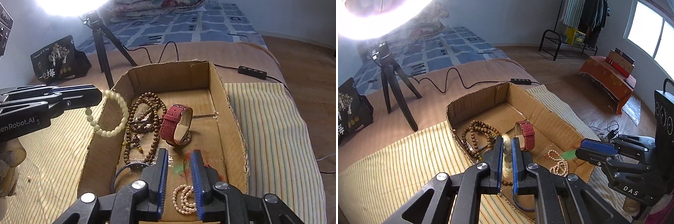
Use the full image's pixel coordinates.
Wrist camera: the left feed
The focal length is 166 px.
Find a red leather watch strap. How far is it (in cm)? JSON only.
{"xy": [176, 124], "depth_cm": 20.7}
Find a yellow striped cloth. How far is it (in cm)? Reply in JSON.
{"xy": [269, 128], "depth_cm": 24.1}
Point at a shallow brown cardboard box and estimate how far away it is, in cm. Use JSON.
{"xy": [229, 111], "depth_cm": 20.7}
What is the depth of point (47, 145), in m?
0.277
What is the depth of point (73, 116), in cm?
33.2
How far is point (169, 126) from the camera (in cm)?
20.9
